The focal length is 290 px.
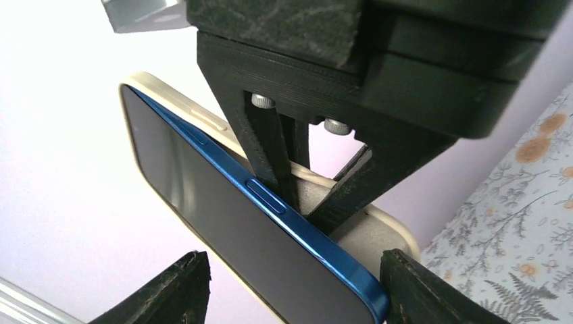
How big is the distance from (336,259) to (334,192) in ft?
0.067

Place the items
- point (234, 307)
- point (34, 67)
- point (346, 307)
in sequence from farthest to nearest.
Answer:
point (234, 307)
point (34, 67)
point (346, 307)

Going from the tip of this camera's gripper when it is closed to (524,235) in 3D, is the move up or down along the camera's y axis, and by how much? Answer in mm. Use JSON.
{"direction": "down", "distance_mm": 45}

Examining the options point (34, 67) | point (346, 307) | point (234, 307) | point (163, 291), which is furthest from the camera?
point (234, 307)

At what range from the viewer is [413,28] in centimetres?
4.0

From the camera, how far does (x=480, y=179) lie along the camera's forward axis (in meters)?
0.421

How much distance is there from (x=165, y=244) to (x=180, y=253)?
26 mm

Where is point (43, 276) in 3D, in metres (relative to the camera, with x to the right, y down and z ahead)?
(-0.394, 0.186, 0.467)

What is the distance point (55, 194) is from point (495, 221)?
1.991ft

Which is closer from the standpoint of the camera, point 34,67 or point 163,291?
point 163,291

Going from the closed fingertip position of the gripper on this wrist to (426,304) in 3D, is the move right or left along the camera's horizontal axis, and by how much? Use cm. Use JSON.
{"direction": "right", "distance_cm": 2.8}

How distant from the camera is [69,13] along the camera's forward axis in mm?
367

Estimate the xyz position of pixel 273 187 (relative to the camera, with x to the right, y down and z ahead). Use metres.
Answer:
(-0.005, 0.009, 0.103)

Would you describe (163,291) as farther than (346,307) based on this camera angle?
No

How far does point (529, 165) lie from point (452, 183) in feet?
0.302

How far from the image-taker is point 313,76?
6.2 centimetres

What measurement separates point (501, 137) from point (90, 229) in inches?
24.36

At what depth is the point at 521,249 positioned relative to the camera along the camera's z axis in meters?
0.306

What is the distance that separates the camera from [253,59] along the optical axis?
0.067 metres

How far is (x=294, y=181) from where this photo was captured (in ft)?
0.363

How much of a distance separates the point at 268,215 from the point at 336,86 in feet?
0.171

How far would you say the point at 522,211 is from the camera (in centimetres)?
33.0

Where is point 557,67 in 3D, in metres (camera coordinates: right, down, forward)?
(0.357, -0.125, 0.384)

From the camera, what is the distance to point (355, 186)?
82 millimetres

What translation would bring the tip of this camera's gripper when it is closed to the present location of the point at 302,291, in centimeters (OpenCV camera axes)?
(0.3, 1.3, 1.0)

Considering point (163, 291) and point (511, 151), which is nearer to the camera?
point (163, 291)

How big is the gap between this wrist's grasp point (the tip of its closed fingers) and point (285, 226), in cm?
1.4
